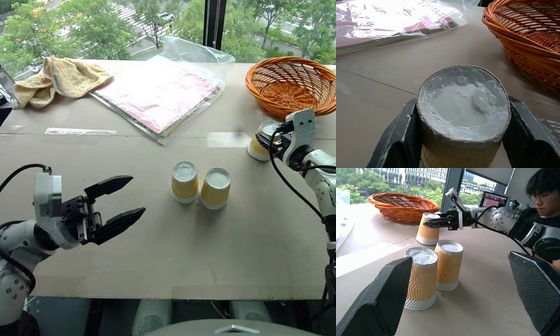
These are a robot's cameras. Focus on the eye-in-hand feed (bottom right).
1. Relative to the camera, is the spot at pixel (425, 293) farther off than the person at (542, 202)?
No.
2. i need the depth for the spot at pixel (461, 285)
30.2 centimeters.
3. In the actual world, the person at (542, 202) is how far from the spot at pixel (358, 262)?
92.8 centimeters.
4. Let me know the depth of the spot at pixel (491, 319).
23.9 centimeters.
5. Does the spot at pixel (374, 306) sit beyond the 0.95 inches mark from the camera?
Yes.
